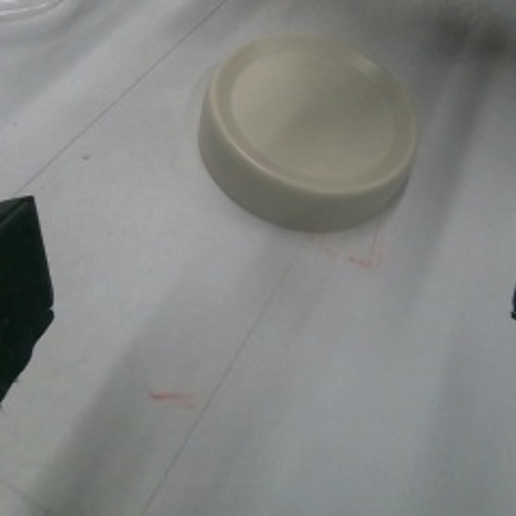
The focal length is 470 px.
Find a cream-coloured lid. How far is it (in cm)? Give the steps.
Location: (308, 130)
Edge pixels: (200, 111), (413, 154)
Span in pixels = √((413 − 200)² + (154 − 111)²) = 217 px
Actual span ≈ 8.0 cm
Depth = focal length × actual span ÷ span in pixels = 470 × 8.0 ÷ 217 = 17.3 cm
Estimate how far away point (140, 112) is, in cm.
18.3
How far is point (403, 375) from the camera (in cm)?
15.4
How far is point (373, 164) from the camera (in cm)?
16.6
